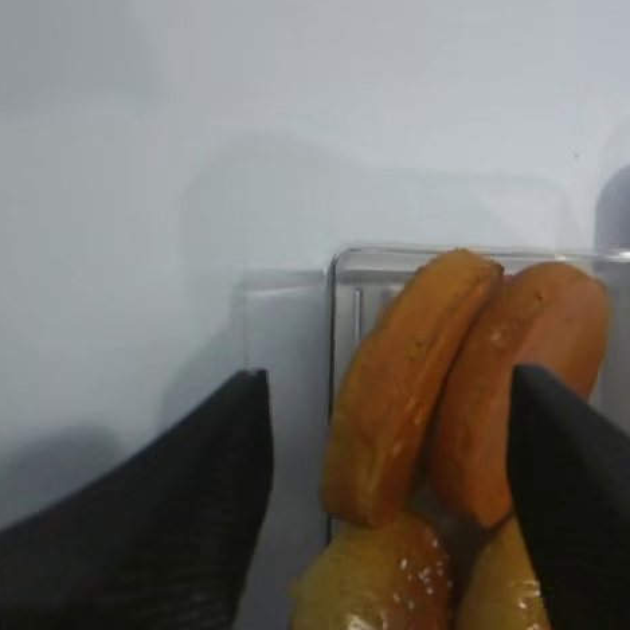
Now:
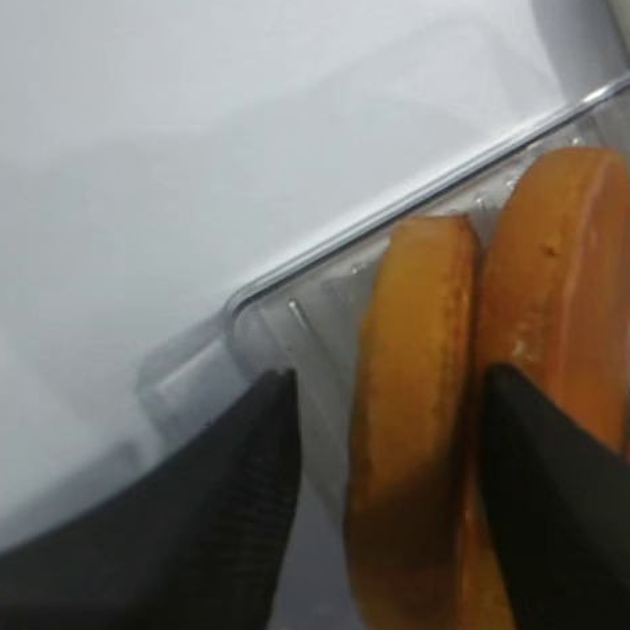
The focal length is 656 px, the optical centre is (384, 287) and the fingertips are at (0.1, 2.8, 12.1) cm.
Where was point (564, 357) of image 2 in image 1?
[519, 356]
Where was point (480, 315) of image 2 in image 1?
[483, 312]
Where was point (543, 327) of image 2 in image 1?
[516, 330]
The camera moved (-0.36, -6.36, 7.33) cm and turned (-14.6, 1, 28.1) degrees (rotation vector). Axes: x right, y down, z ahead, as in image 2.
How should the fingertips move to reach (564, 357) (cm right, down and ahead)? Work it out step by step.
In image 1: (519, 356)
Lens distortion: small
Without the rotation = (519, 356) rotated by (14.6, -1, -28.1) degrees = (486, 124)
Disparity in y = 124 - 357 = -233 px
Pixels from centre = 124 - 287 = -163 px
Depth = (focal length × move down - pixels from centre × move ahead) / disparity = (656 × (-6.36) - (-163) × 7.33) / (-233) = (-4172.16 - (-1194.79)) / (-233) = -2977.37 / (-233) = 12.8 cm
Right of the camera = (x - centre x) × depth / focal length = (564 - 384) × 12.8 / 656 = 3.5 cm
Down from the camera = (y - centre y) × depth / focal length = (357 - 287) × 12.8 / 656 = 1.4 cm
Offset = (right, down, depth) - fingertips = (3.5, 1.4, 12.8) - (0.1, 2.8, 12.1) = (3.4, -1.4, 0.7) cm
Between the fingers? maybe
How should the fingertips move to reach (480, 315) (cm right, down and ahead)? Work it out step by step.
In image 1: (483, 312)
Lens distortion: small
Without the rotation = (483, 312) rotated by (14.6, -1, -28.1) degrees = (434, 100)
Disparity in y = 100 - 315 = -215 px
Pixels from centre = 100 - 287 = -187 px
Depth = (focal length × move down - pixels from centre × move ahead) / disparity = (656 × (-6.36) - (-187) × 7.33) / (-215) = (-4172.16 - (-1370.71)) / (-215) = -2801.45 / (-215) = 13.0 cm
Right of the camera = (x - centre x) × depth / focal length = (480 - 384) × 13.0 / 656 = 1.9 cm
Down from the camera = (y - centre y) × depth / focal length = (315 - 287) × 13.0 / 656 = 0.6 cm
Offset = (right, down, depth) - fingertips = (1.9, 0.6, 13.0) - (0.1, 2.8, 12.1) = (1.8, -2.2, 0.9) cm
Between the fingers? no
